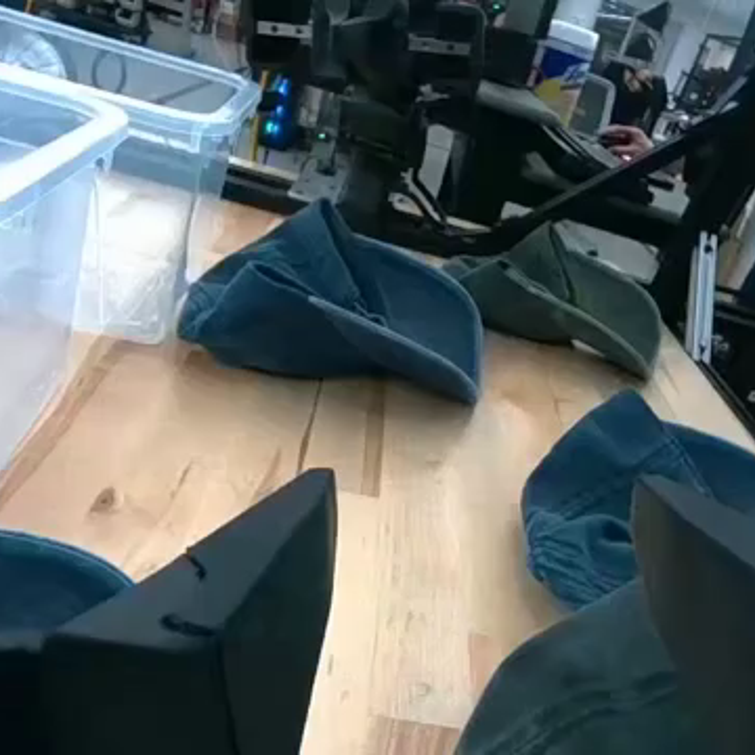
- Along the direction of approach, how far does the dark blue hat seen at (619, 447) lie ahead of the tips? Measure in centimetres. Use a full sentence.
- To be level with the dark blue hat seen at (619, 447), the gripper must still advance 25.2 cm.
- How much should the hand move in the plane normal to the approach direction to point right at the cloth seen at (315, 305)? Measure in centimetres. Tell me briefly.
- Move the gripper 8.2 cm left and 4.1 cm down.
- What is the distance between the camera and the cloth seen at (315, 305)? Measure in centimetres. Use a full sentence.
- Relative to the camera, the cloth seen at (315, 305) sits at a depth of 41.3 cm.
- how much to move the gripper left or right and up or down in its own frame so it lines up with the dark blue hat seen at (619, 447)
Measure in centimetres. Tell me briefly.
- The gripper should go 9.5 cm right and 11.0 cm down.
